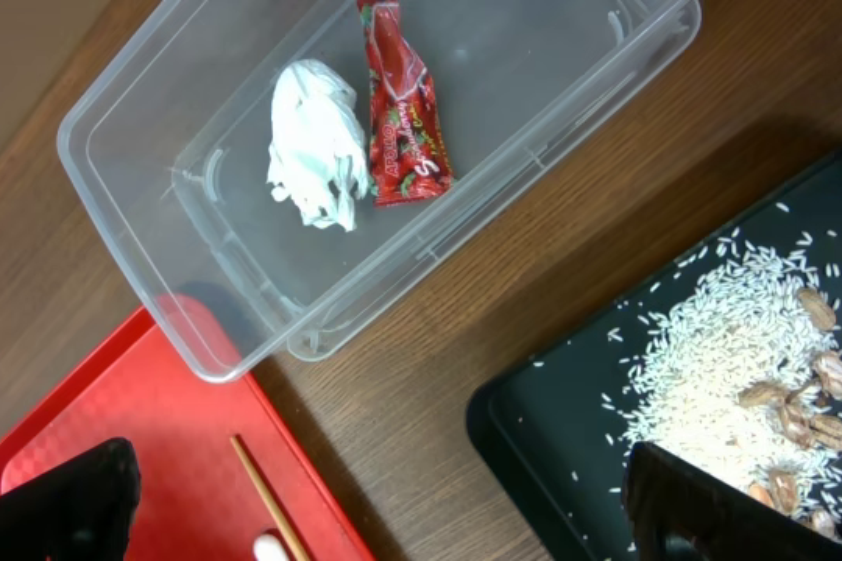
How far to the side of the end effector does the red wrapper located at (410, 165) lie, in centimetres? 1.7 centimeters right
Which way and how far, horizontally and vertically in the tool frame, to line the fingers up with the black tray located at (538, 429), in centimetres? 9.5 centimeters right / 13.9 centimeters down
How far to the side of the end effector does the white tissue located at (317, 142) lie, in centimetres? 4.2 centimeters left
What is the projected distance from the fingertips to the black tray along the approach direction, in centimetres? about 16.9 centimeters
